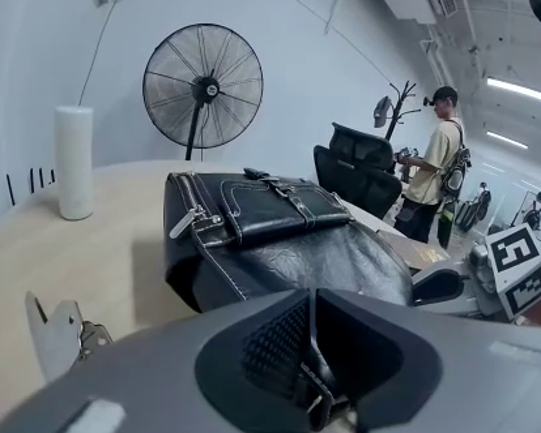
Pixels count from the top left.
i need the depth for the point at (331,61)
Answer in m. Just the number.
1.58

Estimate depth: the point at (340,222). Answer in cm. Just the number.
26

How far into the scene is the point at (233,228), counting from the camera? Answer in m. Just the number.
0.18

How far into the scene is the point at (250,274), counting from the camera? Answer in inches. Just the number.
6

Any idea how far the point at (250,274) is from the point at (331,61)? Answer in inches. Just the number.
88

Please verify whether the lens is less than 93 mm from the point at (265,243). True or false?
False

